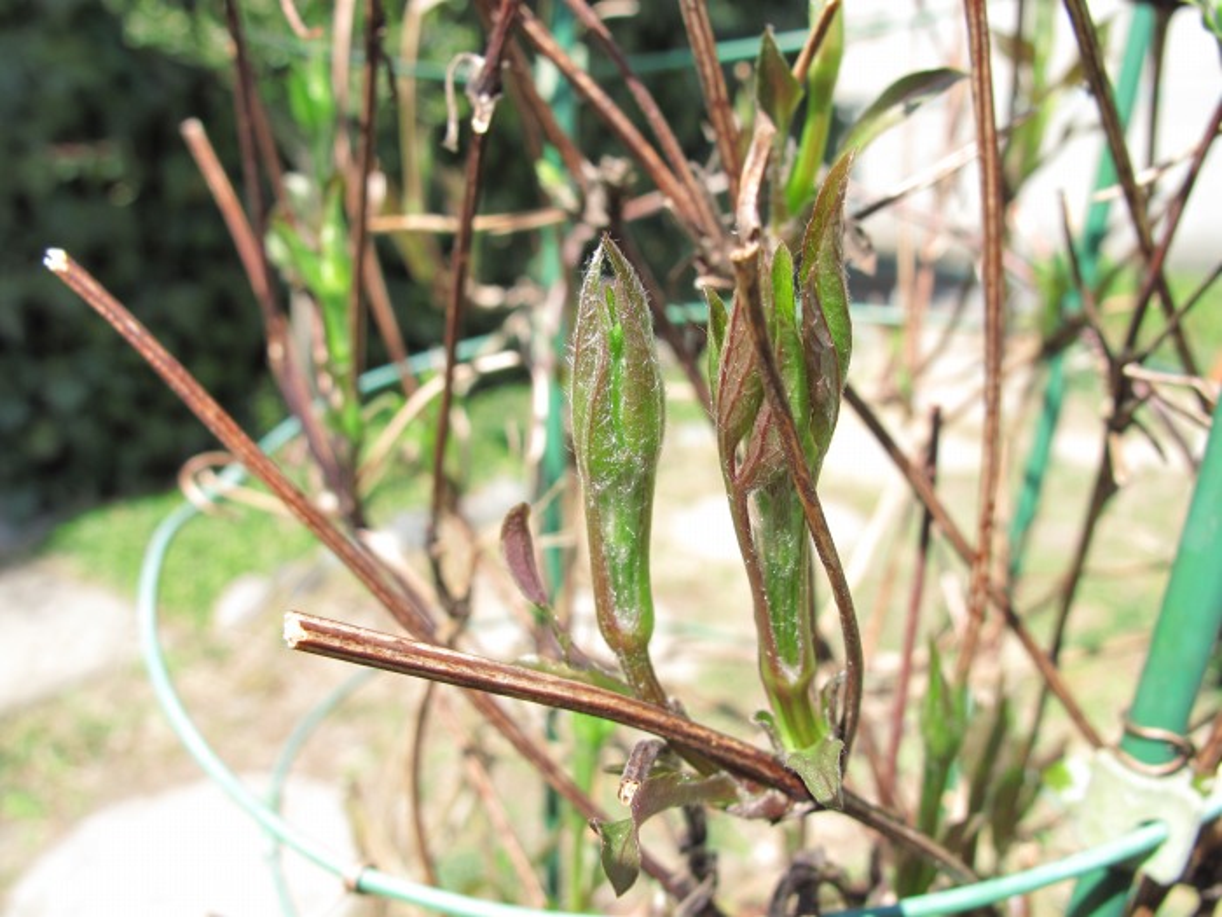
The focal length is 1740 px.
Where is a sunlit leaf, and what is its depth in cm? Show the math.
Position in the image: (898, 105)
Endpoints: (840, 145), (952, 68)
Span in pixels = sqrt((952 - 840)^2 + (145 - 68)^2) = 136 px
Real span ≈ 2.0 cm
Depth = focal length * real span / span in pixels = 1740 * 2.0 / 136 = 25.6 cm
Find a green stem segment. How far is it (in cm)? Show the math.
Position in the image: (618, 455)
Endpoints: (608, 238), (643, 699)
Span in pixels = sqrt((643 - 608)^2 + (699 - 238)^2) = 462 px
Real span ≈ 5.4 cm
Depth = focal length * real span / span in pixels = 1740 * 5.4 / 462 = 20.3 cm
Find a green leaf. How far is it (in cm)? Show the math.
Position in the image: (830, 262)
Endpoints: (837, 159), (838, 390)
Span in pixels = sqrt((838 - 837)^2 + (390 - 159)^2) = 231 px
Real span ≈ 2.5 cm
Depth = focal length * real span / span in pixels = 1740 * 2.5 / 231 = 18.8 cm
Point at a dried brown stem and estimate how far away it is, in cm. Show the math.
Position in the image: (583, 701)
Endpoints: (290, 612), (971, 874)
Span in pixels = sqrt((971 - 290)^2 + (874 - 612)^2) = 730 px
Real span ≈ 8.1 cm
Depth = focal length * real span / span in pixels = 1740 * 8.1 / 730 = 19.3 cm
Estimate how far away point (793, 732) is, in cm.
21.9
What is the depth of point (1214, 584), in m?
0.245
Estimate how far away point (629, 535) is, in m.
0.210
